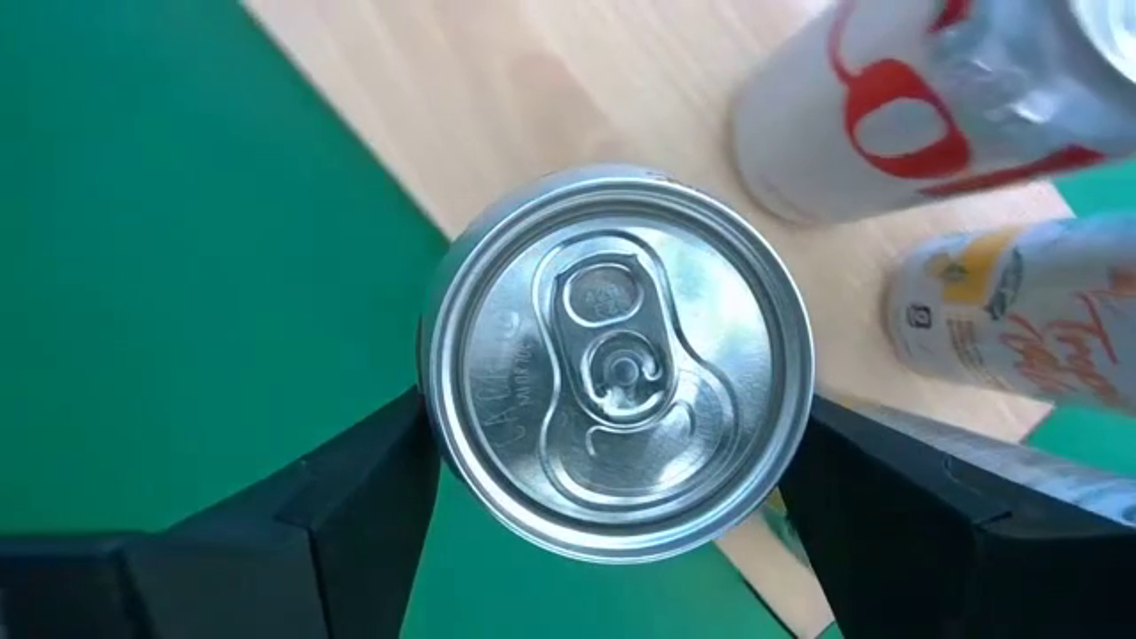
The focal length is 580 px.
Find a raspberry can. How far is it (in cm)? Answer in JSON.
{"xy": [1012, 299], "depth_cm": 16.3}
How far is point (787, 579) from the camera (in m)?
0.22
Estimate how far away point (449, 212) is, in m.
0.20
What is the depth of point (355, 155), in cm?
24.4
